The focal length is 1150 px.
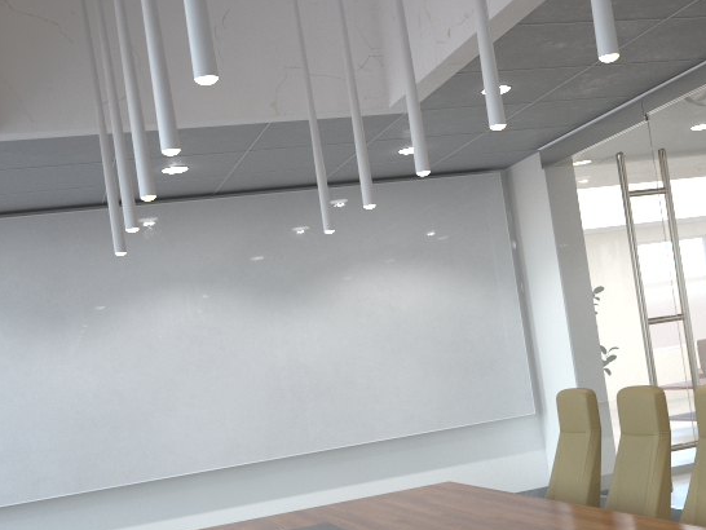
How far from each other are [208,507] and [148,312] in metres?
1.89

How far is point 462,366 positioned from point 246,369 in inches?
83.6

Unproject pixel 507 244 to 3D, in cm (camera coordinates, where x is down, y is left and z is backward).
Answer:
(-20, -156, -1153)

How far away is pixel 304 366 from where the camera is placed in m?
10.9

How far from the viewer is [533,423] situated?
1159 centimetres

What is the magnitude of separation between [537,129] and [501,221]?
1.83 m

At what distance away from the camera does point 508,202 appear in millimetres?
11811

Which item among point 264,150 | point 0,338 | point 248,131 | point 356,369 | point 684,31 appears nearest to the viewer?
point 684,31

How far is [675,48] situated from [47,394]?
6.08 metres

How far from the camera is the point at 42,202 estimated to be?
1020 centimetres

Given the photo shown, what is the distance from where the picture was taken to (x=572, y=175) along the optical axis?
1030 cm

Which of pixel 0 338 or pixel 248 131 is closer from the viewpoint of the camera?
pixel 248 131

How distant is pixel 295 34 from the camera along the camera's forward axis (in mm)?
8073

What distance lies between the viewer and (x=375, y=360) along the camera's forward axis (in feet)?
36.2

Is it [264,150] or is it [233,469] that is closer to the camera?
[264,150]

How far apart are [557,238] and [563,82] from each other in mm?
2829

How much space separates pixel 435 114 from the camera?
8663mm

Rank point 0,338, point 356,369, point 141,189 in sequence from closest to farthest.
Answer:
point 141,189 → point 0,338 → point 356,369

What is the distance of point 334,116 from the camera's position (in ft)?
27.1

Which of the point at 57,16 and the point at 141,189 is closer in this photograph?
the point at 141,189

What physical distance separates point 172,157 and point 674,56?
3.80 metres

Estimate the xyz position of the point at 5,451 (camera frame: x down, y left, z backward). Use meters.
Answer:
(1.62, 2.97, -10.12)

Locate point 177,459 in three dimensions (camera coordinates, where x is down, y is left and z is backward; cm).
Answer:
(176, 157, -1046)
